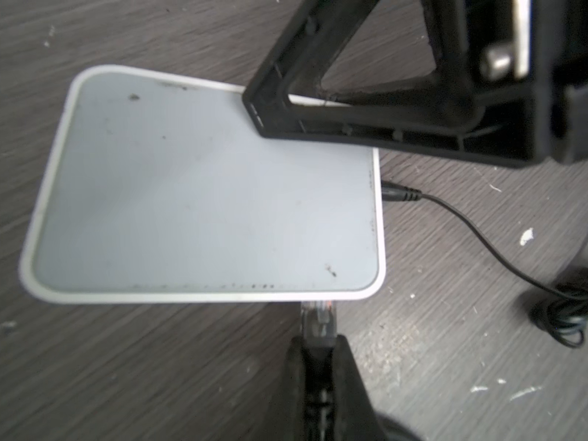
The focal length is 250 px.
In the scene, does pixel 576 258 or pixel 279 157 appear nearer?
pixel 279 157

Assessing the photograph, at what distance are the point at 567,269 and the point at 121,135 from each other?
22.4cm

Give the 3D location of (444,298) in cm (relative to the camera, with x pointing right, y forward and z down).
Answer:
(7.3, 11.4, 3.5)

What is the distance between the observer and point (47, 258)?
0.080m

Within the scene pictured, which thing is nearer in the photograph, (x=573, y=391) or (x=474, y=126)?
(x=474, y=126)

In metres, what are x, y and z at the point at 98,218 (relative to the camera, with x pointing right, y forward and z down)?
(-0.060, 0.083, -0.001)

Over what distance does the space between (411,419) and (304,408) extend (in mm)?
62

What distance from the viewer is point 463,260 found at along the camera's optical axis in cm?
11.9

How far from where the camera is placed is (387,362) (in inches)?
4.16

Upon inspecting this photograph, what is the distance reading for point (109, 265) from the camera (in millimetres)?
81

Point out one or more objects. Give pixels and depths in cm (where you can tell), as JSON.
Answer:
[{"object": "thin black power lead", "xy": [399, 190], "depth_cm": 11.7}, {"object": "plug", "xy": [319, 316]}, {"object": "switch", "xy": [202, 183], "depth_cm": 8.9}]

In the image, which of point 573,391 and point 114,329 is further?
point 573,391

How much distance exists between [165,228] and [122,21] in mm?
92

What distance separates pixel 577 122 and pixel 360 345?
9.6 centimetres

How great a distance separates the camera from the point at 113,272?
80 mm

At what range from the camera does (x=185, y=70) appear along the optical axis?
112 mm

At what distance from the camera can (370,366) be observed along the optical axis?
104 millimetres

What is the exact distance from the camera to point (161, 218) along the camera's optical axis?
0.280ft
